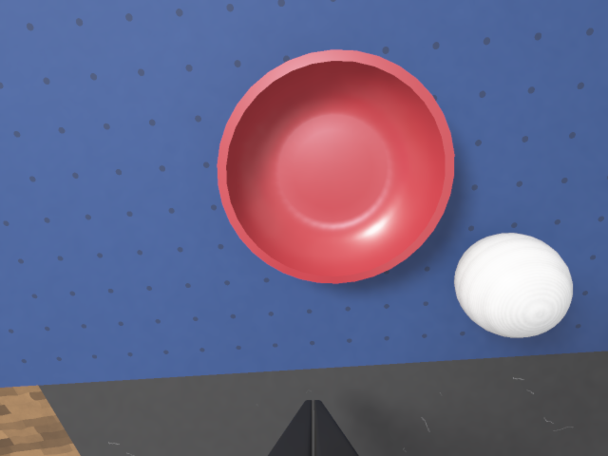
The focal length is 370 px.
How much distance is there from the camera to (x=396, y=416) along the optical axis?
0.190m

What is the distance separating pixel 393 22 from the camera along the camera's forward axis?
0.412 feet

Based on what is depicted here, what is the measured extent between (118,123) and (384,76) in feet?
0.316

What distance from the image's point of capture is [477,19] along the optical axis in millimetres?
125

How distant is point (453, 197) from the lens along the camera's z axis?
5.80 inches

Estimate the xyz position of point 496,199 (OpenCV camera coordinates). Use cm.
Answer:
(7.6, -1.1, 14.8)

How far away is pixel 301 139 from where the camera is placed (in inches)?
5.35

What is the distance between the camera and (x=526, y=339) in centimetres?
17.1

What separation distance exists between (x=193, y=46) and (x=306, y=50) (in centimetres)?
3.9

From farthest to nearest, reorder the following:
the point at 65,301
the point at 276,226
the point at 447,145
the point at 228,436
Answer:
the point at 228,436
the point at 65,301
the point at 276,226
the point at 447,145

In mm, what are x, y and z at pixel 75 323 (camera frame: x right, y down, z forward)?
(-104, 43, 170)

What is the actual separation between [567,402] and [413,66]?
17.8 cm

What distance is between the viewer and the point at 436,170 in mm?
129

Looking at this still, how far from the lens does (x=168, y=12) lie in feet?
0.411

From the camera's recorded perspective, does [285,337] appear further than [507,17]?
Yes

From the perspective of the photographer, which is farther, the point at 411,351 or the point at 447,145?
the point at 411,351

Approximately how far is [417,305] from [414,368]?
3.5cm
